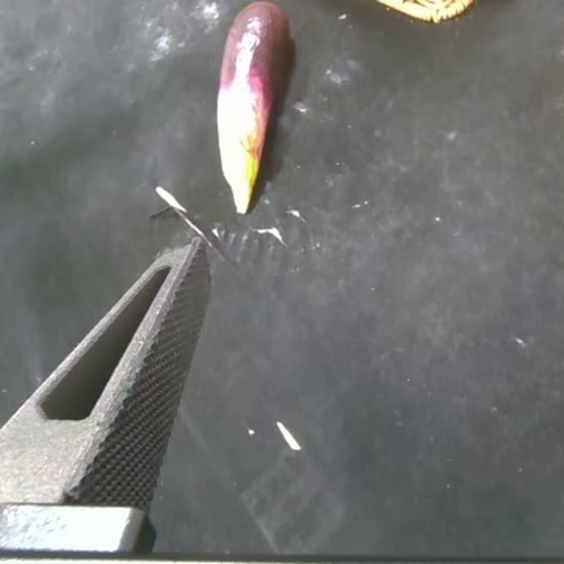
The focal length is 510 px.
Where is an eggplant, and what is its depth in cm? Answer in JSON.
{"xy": [246, 96], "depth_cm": 35.6}
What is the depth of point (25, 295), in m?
0.393
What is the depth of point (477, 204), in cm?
30.4
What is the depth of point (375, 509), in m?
0.256
